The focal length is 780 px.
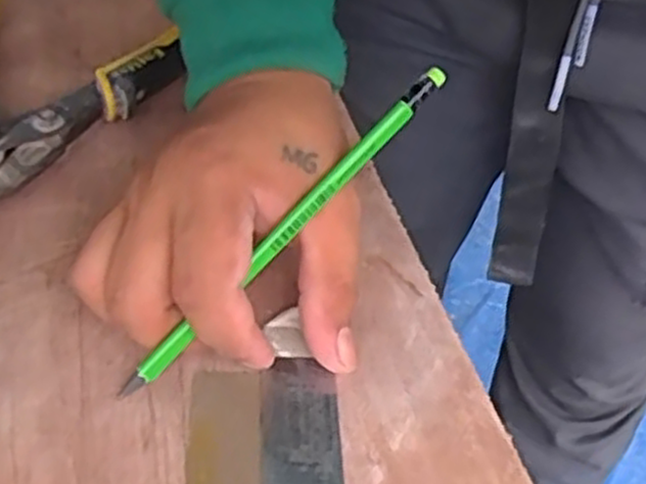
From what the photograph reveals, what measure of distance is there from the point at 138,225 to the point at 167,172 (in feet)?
0.071

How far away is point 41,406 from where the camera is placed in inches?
10.73

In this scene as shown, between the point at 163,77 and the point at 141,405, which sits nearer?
the point at 141,405

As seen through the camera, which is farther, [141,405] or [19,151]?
[19,151]

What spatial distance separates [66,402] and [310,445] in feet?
0.286

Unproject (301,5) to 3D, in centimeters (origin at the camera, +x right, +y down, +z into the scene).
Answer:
(-0.9, -9.8, 32.4)

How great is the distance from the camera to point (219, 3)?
12.63 inches

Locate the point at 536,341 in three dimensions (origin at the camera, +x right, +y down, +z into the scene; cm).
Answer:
(17.3, 8.1, 63.6)

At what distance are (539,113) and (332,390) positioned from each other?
0.850 ft

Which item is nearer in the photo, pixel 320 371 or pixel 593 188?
pixel 320 371

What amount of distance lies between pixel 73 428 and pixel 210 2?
0.176 meters

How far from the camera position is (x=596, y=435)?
0.638 m

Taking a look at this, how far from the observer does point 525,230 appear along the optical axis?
537mm

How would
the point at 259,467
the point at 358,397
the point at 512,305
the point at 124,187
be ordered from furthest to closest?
1. the point at 512,305
2. the point at 124,187
3. the point at 358,397
4. the point at 259,467

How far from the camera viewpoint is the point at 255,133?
28.4cm

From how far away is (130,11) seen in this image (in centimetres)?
49.1

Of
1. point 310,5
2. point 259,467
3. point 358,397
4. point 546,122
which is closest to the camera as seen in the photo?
point 259,467

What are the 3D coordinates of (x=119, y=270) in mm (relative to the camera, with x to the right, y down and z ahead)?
(-72, 10, 275)

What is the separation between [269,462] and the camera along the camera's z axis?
0.265 m

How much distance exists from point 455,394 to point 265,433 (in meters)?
0.075

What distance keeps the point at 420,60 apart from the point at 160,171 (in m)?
0.273

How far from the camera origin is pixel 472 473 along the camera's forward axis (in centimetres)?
27.3

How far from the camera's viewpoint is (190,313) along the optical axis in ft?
0.863
